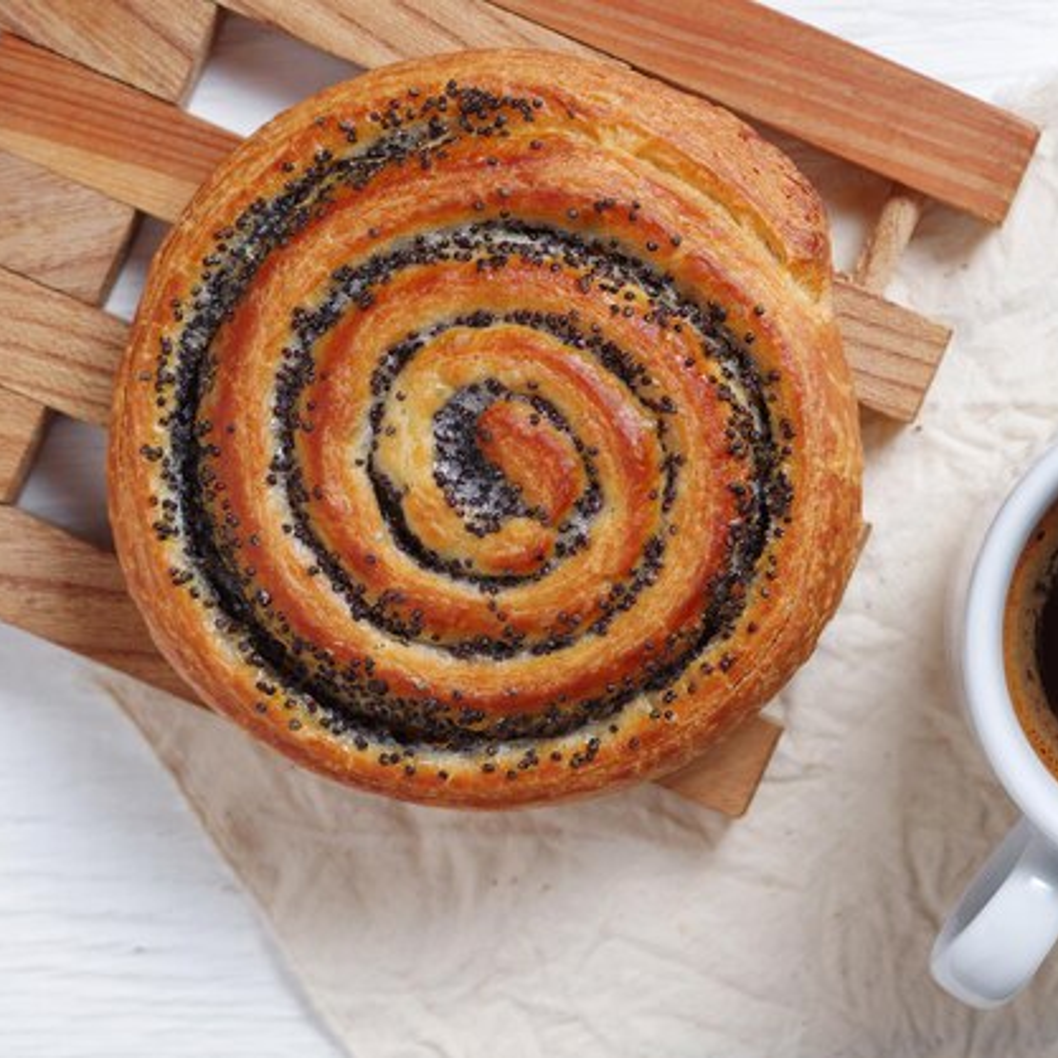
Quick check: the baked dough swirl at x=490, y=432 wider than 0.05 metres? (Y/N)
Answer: Y
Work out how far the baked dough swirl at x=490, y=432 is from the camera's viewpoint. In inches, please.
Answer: 16.0 inches
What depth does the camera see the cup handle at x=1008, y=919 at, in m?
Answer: 0.399 metres
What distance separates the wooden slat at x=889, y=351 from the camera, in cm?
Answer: 44.9 centimetres
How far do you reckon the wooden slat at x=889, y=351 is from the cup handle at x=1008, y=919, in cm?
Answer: 10.0 centimetres
